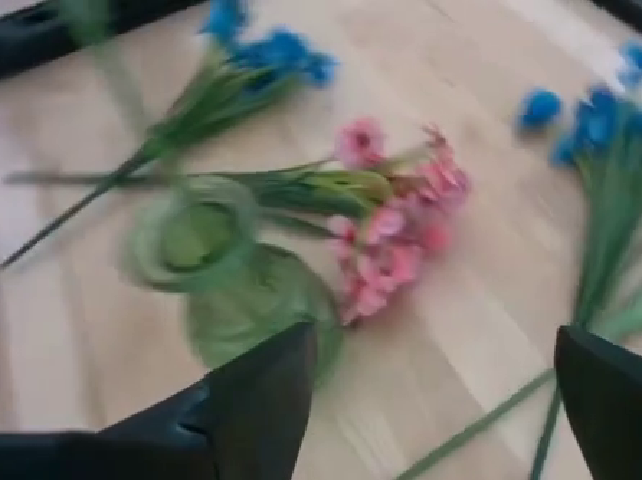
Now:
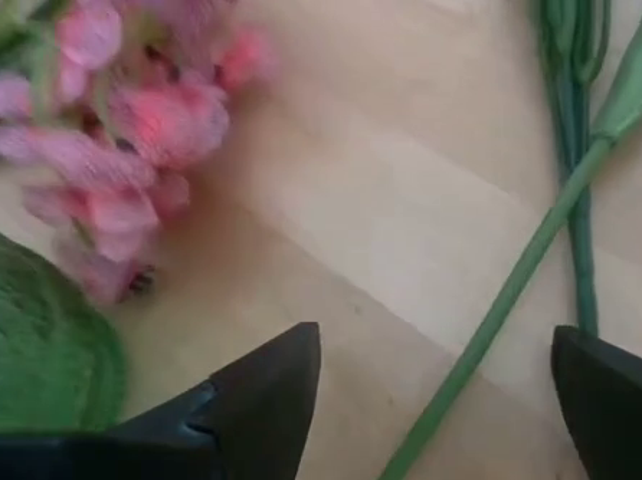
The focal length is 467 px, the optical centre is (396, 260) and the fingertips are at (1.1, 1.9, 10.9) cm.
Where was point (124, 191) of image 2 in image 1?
[379, 288]
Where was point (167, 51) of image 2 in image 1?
[411, 232]
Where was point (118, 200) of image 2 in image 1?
[375, 291]
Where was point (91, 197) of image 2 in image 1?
[365, 285]
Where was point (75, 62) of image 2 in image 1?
[378, 230]
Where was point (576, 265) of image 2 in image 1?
[553, 401]
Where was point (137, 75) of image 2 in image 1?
[399, 240]
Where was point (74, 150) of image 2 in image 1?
[366, 264]
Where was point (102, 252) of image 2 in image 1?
[358, 307]
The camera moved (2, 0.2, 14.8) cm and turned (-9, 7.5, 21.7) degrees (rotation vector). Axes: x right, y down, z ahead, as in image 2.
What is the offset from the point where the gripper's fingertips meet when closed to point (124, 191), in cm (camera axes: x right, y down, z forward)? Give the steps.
Same point in image 1: (379, 288)
Lens distortion: small
Without the rotation = (379, 288) rotated by (9, -7.5, -21.7) degrees = (316, 232)
Shift in x = 316 - 124 = 192 px
Pixels from centre = 316 - 396 = -80 px
Depth = (focal length · move right - pixels from centre · move ahead) / shift = (467 · 2 - (-80) · 14.8) / 192 = (934 - (-1184)) / 192 = 2118 / 192 = 11.0 cm
Right of the camera = (x - centre x) · depth / focal length = (124 - 396) · 11.0 / 467 = -6.4 cm
Down from the camera = (y - centre y) · depth / focal length = (191 - 260) · 11.0 / 467 = -1.6 cm
From the fingertips = (right, down, depth) - fingertips = (-6.4, -1.6, 11.0) - (1.1, 1.9, 10.9) = (-7.5, -3.5, 0.1) cm
Is that point where the fingertips would close? no
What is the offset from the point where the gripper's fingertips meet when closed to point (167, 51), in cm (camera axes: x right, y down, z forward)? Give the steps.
Same point in image 1: (411, 232)
Lens distortion: small
Without the rotation = (411, 232) rotated by (9, -7.5, -21.7) degrees = (325, 166)
Shift in x = 325 - 167 = 158 px
Pixels from centre = 325 - 396 = -71 px
Depth = (focal length · move right - pixels from centre · move ahead) / shift = (467 · 2 - (-71) · 14.8) / 158 = (934 - (-1050.8)) / 158 = 1984.8 / 158 = 12.6 cm
Right of the camera = (x - centre x) · depth / focal length = (167 - 396) · 12.6 / 467 = -6.2 cm
Down from the camera = (y - centre y) · depth / focal length = (51 - 260) · 12.6 / 467 = -5.6 cm
From the fingertips = (right, down, depth) - fingertips = (-6.2, -5.6, 12.6) - (1.1, 1.9, 10.9) = (-7.3, -7.5, 1.7) cm
Is that point where the fingertips would close? no
